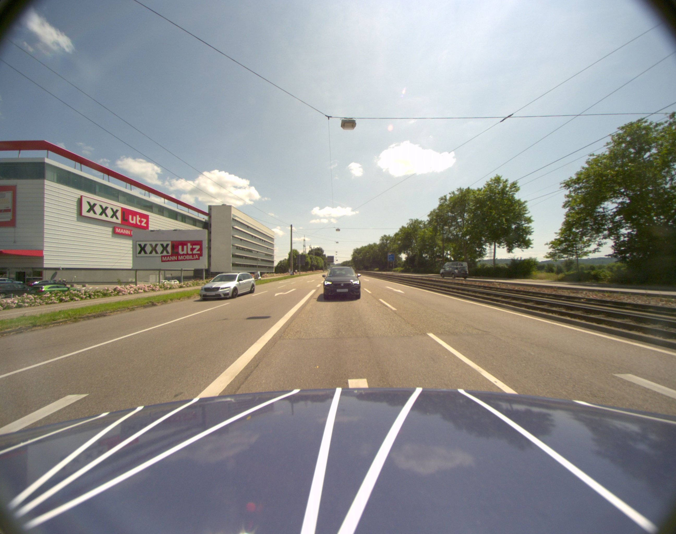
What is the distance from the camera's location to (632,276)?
838 inches

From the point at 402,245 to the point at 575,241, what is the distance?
45.4 meters

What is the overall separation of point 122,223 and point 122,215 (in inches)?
81.7

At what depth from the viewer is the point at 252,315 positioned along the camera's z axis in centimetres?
868

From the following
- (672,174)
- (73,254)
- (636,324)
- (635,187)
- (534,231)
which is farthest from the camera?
(73,254)

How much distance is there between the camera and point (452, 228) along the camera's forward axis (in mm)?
49031

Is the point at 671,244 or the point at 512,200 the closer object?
the point at 671,244

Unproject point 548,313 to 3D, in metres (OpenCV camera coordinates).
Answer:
(8.01, 1.68, 9.07)

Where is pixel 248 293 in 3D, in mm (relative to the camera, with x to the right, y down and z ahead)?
(-5755, 1522, 14979)

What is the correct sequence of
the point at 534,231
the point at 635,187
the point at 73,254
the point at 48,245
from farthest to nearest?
the point at 73,254 > the point at 48,245 > the point at 534,231 > the point at 635,187

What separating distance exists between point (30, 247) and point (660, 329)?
79645mm

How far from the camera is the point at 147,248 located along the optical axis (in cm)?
2547

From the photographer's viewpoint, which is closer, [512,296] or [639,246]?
[512,296]

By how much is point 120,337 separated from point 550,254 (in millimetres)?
38054

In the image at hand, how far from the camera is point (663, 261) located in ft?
63.6

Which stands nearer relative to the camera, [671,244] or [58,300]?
[58,300]

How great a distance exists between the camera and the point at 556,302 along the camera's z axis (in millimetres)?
11072

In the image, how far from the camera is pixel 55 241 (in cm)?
4756

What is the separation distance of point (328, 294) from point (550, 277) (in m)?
33.1

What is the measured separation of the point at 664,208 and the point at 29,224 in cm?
9114

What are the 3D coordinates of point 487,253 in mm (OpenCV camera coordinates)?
(30020, -3221, 48072)

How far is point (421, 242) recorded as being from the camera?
63.7m

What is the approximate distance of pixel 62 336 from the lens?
258 inches
